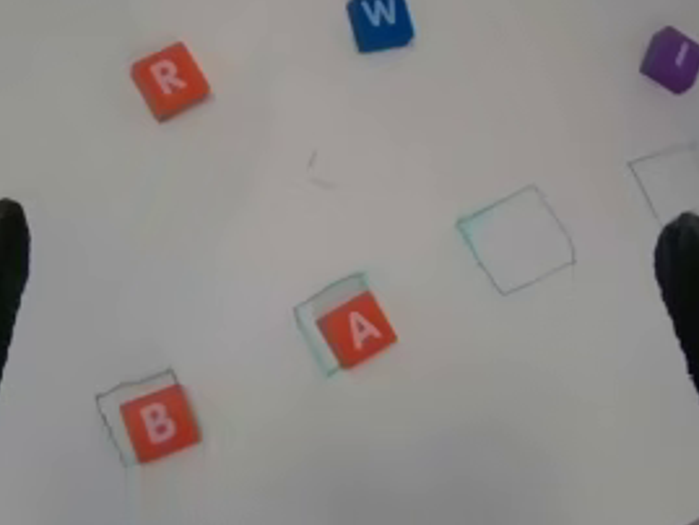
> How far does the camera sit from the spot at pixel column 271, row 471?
About 41.5cm.
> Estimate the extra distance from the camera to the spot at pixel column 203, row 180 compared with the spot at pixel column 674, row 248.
About 31.5cm.
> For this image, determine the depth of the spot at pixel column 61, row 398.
About 38.9cm.
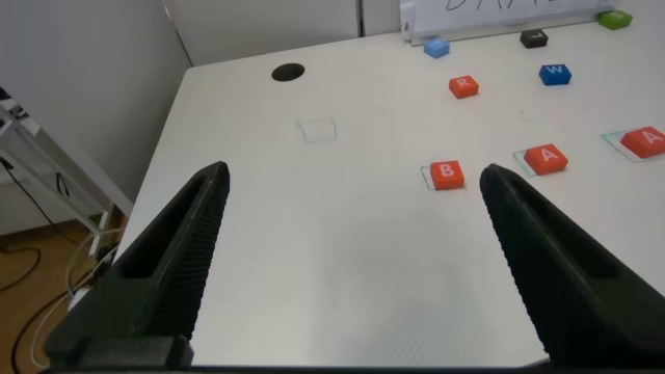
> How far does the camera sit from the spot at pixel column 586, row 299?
About 7.3cm.
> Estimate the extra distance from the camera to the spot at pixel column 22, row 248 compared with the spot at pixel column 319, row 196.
About 82.5cm.
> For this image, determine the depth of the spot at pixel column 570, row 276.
About 7.8cm.
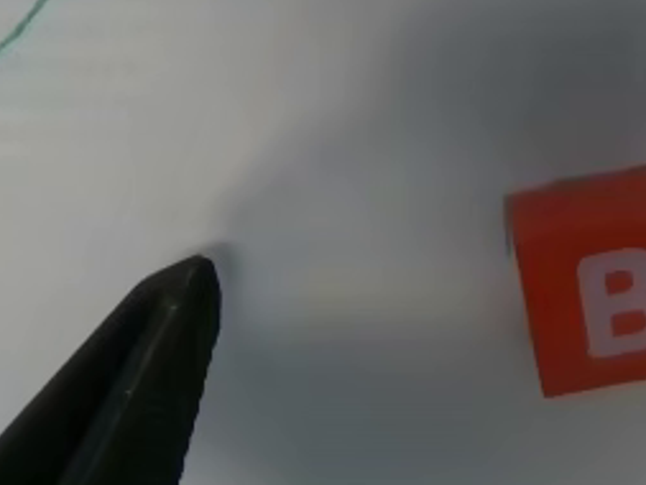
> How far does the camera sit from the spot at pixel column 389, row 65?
About 11.7cm.
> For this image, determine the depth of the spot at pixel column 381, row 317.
About 13.6cm.
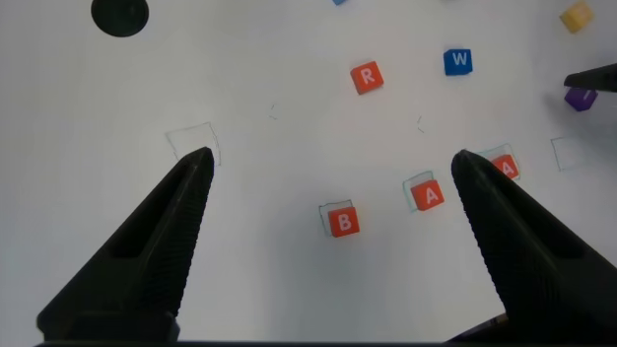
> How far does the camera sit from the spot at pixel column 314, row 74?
About 38.1cm.
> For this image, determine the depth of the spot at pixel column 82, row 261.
About 32.6cm.
